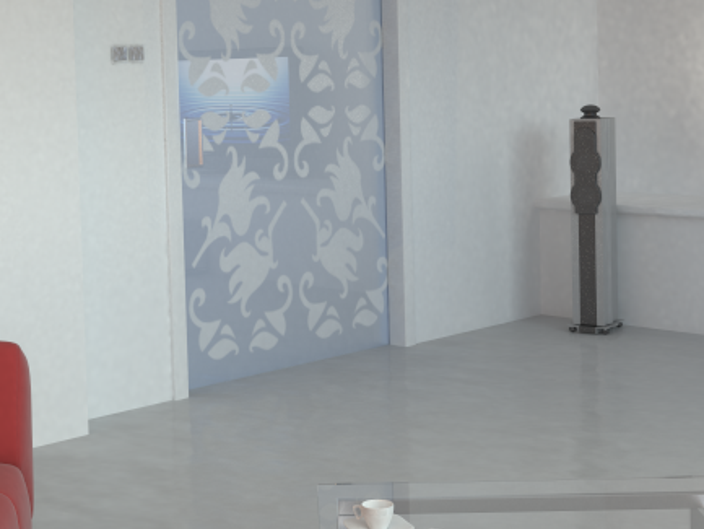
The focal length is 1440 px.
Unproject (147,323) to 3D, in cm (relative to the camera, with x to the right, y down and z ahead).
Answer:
(-87, 25, 614)

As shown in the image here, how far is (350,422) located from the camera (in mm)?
5846

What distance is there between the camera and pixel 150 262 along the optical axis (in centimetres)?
612

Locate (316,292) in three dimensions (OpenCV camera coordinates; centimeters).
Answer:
(-18, 13, 702)

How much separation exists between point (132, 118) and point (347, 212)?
1.50 metres

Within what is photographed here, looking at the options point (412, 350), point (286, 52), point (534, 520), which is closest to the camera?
point (534, 520)

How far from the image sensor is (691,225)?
7519mm

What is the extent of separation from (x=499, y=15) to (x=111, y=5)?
2.63 meters

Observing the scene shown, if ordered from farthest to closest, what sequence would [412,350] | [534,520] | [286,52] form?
[412,350] → [286,52] → [534,520]

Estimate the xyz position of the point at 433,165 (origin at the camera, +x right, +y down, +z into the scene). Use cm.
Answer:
(42, -51, 745)

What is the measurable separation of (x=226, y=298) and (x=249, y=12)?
132cm

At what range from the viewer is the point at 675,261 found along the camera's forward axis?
300 inches

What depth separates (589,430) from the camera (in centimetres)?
567

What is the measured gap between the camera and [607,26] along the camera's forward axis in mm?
8401

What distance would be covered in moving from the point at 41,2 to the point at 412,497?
8.47 feet

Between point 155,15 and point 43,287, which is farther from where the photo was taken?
point 155,15

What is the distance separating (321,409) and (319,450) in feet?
2.10

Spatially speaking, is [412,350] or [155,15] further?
[412,350]

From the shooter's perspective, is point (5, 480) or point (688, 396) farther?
point (688, 396)

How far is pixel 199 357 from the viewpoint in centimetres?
649

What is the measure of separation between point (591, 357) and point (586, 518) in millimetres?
3434

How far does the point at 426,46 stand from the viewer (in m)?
7.34

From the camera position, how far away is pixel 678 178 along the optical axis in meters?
8.22
